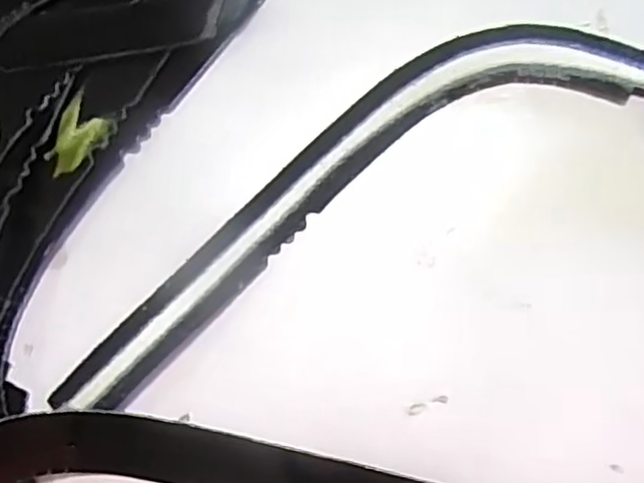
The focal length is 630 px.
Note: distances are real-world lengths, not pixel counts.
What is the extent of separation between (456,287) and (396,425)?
0.043 m

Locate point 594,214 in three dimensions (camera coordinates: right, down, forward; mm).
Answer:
(80, -8, 183)

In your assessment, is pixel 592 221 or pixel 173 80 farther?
pixel 173 80

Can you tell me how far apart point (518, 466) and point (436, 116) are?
0.104m

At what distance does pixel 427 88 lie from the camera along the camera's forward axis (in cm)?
19.5

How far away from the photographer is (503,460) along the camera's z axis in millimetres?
173

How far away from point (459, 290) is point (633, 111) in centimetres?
7.6

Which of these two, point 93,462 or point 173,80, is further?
point 173,80

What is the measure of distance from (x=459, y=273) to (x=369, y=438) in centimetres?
5.4

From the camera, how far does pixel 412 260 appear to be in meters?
0.187

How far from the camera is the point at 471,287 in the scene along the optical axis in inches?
7.22

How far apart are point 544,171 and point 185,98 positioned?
0.374 feet

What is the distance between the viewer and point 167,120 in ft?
0.666

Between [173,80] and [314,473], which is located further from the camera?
[173,80]

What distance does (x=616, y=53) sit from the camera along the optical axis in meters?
0.190

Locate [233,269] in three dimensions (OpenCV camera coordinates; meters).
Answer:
(-0.026, 0.008, 0.189)

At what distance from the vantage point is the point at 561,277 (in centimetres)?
18.0

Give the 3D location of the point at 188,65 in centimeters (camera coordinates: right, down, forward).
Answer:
(-4.2, -5.6, 20.3)

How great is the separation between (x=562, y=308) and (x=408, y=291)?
4.4 centimetres

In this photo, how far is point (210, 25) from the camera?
20.1 cm

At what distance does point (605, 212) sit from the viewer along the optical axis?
183 mm
